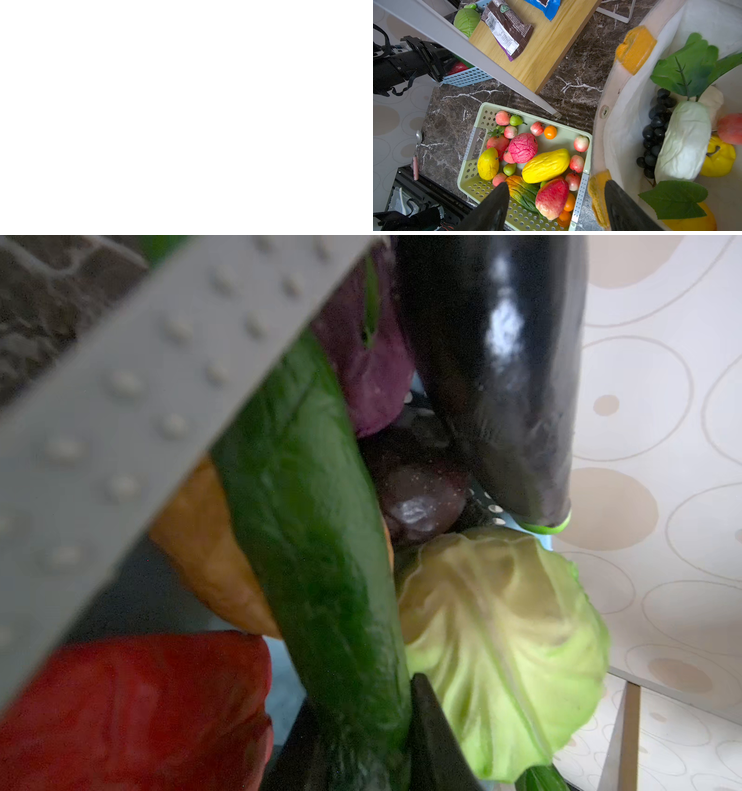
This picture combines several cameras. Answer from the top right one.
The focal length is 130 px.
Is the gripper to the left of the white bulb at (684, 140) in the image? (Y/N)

Y

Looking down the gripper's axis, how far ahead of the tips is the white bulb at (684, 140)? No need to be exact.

That'd be 3 in.

